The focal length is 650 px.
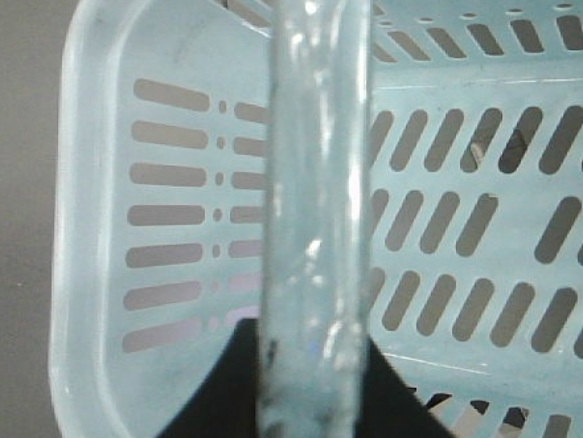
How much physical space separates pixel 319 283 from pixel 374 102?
0.259 m

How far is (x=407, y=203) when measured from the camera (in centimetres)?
32.4

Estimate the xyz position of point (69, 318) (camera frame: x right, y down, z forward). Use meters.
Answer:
(-0.078, 0.035, 0.234)

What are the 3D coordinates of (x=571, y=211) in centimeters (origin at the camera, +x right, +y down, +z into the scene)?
(12.4, -0.4, 28.9)

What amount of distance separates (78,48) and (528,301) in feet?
0.710

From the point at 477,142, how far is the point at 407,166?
0.117 ft

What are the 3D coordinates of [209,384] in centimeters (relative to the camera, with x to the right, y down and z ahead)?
(-1.1, 2.3, 9.2)

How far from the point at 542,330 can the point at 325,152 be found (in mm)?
237

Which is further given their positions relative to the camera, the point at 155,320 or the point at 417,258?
the point at 417,258

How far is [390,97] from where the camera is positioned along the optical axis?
333 millimetres

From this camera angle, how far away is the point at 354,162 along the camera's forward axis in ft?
0.294

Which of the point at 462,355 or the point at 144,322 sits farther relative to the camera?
the point at 462,355

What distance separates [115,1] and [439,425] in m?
0.192

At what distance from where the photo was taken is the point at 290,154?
89 mm

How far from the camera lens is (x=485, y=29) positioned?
257 mm

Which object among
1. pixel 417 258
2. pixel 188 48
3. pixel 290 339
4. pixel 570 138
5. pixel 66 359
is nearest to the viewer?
pixel 290 339

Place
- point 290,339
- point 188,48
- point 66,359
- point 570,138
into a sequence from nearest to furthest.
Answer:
1. point 290,339
2. point 66,359
3. point 188,48
4. point 570,138

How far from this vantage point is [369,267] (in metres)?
0.093

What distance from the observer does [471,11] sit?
0.771 feet

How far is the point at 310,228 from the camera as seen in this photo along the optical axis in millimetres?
89

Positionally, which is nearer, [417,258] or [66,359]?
[66,359]

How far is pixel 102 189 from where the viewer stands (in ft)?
0.803

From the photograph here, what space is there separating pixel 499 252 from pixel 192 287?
141 mm
